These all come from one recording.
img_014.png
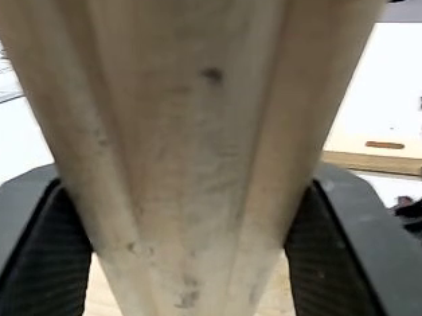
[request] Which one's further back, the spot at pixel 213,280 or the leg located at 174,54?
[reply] The spot at pixel 213,280.
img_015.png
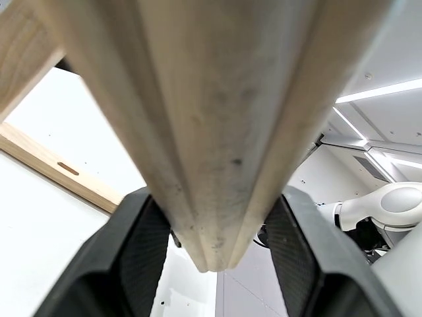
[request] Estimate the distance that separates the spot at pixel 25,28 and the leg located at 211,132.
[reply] About 17.8 centimetres.
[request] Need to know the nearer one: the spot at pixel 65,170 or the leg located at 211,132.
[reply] The leg located at 211,132.
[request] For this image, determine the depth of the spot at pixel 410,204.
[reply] About 22.6 centimetres.
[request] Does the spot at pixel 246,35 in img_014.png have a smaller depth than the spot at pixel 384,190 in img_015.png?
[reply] Yep.
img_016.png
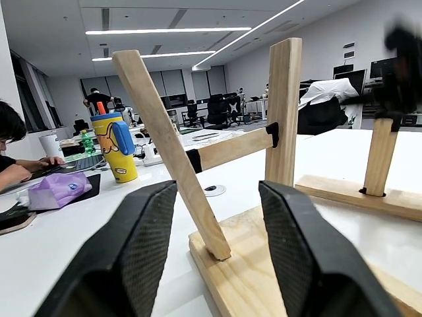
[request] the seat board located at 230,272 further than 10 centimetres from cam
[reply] Yep.
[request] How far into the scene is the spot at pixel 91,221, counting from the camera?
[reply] About 41.3 centimetres.
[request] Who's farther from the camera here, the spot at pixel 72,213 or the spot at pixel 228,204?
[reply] The spot at pixel 72,213.
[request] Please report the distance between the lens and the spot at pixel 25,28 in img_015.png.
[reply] About 13.2 centimetres.
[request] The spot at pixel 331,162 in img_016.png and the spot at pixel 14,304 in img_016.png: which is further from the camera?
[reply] The spot at pixel 331,162 in img_016.png.
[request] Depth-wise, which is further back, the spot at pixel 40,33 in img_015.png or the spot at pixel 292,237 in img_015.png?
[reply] The spot at pixel 40,33 in img_015.png.
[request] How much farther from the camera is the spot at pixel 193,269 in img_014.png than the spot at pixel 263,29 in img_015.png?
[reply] 5.2 centimetres.
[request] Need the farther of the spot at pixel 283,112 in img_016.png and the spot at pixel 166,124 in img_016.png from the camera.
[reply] The spot at pixel 283,112 in img_016.png.
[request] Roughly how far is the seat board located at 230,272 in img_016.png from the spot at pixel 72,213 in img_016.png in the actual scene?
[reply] About 44.5 centimetres.
